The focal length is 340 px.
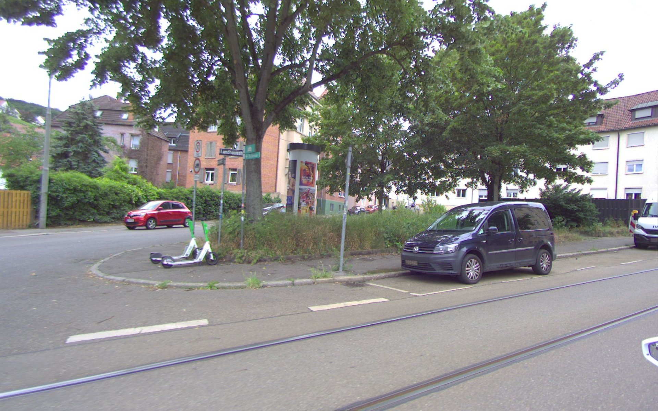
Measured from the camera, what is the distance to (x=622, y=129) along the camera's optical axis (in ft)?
120

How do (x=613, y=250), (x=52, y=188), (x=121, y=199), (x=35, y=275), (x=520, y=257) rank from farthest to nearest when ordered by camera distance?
(x=121, y=199) → (x=52, y=188) → (x=613, y=250) → (x=520, y=257) → (x=35, y=275)

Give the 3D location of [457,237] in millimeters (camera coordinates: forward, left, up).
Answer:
(7181, -2686, -596)

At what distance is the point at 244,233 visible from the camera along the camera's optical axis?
30.6ft

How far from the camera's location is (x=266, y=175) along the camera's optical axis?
1450 inches

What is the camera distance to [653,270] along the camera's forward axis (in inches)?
320

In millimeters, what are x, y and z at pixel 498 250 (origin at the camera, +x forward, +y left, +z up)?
(7698, -3814, -938)

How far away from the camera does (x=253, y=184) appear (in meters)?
10.2

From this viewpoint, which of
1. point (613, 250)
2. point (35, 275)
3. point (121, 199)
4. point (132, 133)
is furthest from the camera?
point (132, 133)

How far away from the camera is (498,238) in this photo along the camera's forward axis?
7.73 meters

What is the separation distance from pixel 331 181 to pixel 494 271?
14.9 metres

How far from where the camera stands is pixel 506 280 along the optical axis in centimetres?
711

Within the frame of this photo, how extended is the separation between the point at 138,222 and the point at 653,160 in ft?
152

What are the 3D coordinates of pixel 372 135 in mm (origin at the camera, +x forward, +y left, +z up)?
(14483, -1742, 3007)

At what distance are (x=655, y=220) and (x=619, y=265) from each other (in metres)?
8.49

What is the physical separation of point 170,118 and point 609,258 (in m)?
15.5

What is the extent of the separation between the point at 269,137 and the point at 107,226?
71.3 feet

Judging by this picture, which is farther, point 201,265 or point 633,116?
point 633,116

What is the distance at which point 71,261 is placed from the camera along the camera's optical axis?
8526 millimetres

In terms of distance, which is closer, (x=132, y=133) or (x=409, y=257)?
(x=409, y=257)

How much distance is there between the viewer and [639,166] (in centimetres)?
3518

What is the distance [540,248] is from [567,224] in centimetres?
1407
